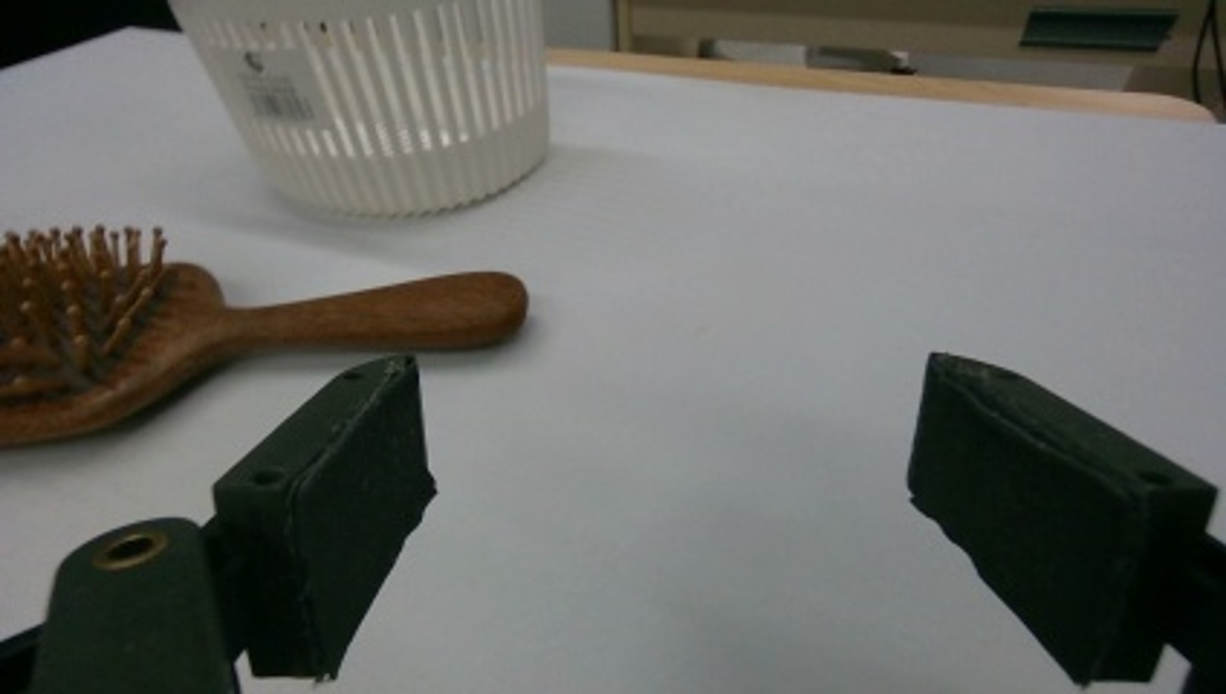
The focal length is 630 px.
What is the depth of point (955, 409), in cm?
8.5
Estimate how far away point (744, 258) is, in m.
0.24
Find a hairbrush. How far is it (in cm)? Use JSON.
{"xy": [119, 325], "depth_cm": 19.8}
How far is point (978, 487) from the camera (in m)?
0.08
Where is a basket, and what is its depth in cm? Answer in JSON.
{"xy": [386, 99], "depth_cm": 24.2}
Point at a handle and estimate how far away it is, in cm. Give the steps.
Pixel: (449, 310)
Opposite edges: (235, 339), (528, 302)
Size in pixels = √((528 − 235)² + (339 − 302)²) = 295 px
Physical size ≈ 9.6 cm
Distance = focal length × physical size / size in pixels = 630 × 9.6 / 295 = 20.5 cm
